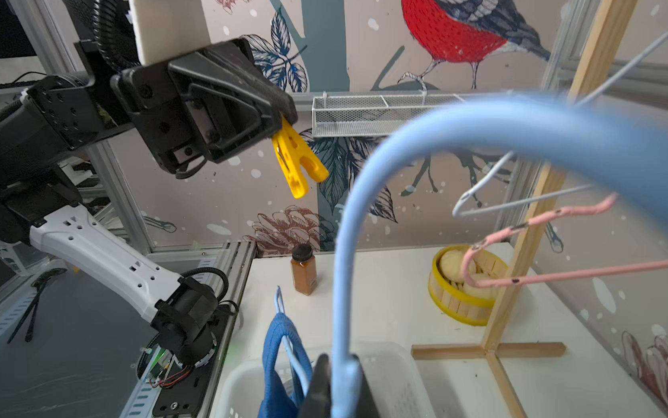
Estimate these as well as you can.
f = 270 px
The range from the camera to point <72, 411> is 42.8 cm.
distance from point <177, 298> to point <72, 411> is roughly 24.1 cm
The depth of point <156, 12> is 17.0 cm.
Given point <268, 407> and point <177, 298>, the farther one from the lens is point <177, 298>.
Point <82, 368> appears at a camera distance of 48.4 cm.
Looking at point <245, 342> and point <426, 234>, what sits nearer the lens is point <245, 342>.
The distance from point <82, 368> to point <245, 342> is 28.7 cm.
